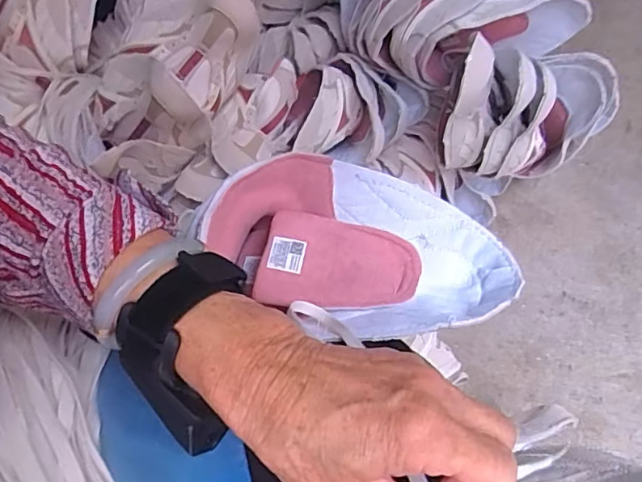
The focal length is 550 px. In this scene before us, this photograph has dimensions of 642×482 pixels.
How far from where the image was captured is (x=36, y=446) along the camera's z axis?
0.964 ft

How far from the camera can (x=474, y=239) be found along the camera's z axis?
39.1cm

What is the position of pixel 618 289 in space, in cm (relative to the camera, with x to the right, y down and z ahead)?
(43.5, 7.0, 80.2)

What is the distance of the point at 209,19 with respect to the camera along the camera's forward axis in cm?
62.6

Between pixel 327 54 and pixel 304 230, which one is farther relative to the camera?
pixel 327 54

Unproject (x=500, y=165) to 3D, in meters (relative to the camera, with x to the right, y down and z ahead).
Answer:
(0.230, -0.097, 0.702)

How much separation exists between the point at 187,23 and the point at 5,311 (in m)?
0.416

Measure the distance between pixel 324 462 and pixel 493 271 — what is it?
0.699 ft

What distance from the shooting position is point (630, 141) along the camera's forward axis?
93.7cm

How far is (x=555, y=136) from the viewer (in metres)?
0.755

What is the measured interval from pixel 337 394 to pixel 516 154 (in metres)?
0.556

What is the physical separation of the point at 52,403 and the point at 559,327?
0.679 m

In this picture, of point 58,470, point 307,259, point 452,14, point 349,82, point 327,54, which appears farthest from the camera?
point 327,54

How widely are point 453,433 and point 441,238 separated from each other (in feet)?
0.673

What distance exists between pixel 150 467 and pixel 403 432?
165mm

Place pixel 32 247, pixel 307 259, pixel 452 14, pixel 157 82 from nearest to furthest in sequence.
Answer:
pixel 32 247
pixel 307 259
pixel 157 82
pixel 452 14

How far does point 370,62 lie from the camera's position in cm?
79.1

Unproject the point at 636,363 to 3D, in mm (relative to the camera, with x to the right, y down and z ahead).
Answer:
(430, 167, 747)

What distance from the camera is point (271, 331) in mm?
248

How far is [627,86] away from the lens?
3.286 ft

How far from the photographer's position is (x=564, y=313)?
0.786 metres

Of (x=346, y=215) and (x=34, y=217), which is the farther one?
(x=346, y=215)

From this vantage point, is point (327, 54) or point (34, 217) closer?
point (34, 217)
